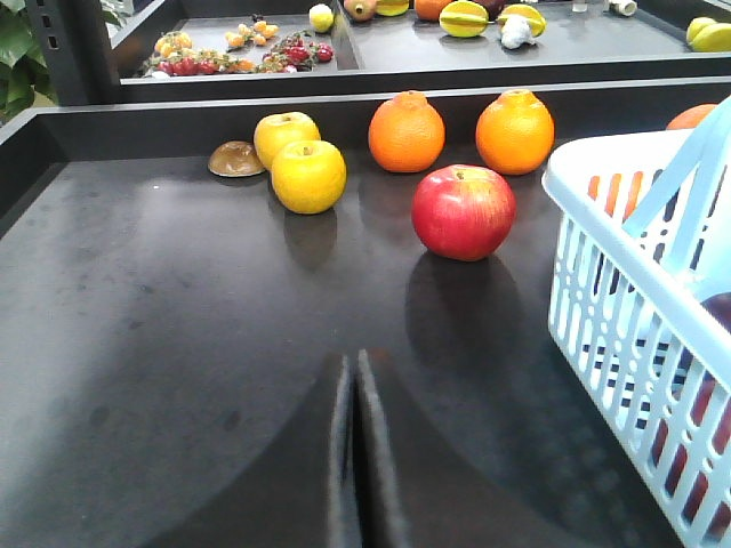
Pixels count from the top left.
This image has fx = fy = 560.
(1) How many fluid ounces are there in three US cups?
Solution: Three US cups hold 24 US fluid ounces.
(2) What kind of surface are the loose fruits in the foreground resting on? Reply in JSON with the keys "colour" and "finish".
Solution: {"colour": "black", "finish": "smooth and slightly shiny"}
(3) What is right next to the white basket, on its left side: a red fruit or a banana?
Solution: A red fruit is next to the white basket, on its left.
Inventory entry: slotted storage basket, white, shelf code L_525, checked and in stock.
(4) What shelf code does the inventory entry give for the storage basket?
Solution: L_525
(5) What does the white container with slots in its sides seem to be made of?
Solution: White plastic
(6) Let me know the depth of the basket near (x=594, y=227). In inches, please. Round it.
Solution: 13
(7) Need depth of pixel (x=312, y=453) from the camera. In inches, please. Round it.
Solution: 3
